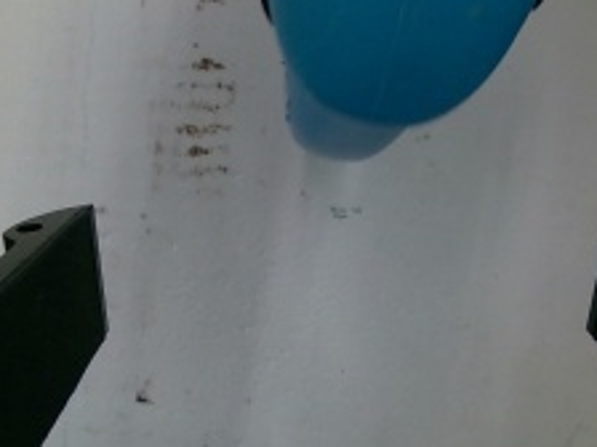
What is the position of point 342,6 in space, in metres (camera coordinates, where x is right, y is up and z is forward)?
(0.007, 0.037, 0.099)

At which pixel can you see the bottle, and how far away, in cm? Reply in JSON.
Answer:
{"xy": [411, 11], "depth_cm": 9.6}

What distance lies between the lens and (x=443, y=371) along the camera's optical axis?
30.8cm

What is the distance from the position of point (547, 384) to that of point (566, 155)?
0.12m

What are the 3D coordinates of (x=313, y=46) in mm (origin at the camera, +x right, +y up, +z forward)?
(3, 32, 105)

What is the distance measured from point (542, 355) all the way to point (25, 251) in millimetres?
288

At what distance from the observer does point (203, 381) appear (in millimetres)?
307

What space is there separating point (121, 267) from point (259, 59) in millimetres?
132

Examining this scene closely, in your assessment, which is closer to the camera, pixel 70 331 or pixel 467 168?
pixel 70 331

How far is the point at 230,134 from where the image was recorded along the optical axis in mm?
304

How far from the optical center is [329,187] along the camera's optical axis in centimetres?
30.4

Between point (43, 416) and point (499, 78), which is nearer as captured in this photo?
point (43, 416)

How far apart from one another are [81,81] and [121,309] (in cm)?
12.3

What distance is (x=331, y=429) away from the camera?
30.8 cm

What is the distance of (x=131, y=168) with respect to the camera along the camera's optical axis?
0.30 meters

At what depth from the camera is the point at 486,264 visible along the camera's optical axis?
0.31 meters

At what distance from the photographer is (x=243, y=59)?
0.30m

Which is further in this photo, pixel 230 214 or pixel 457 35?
pixel 230 214
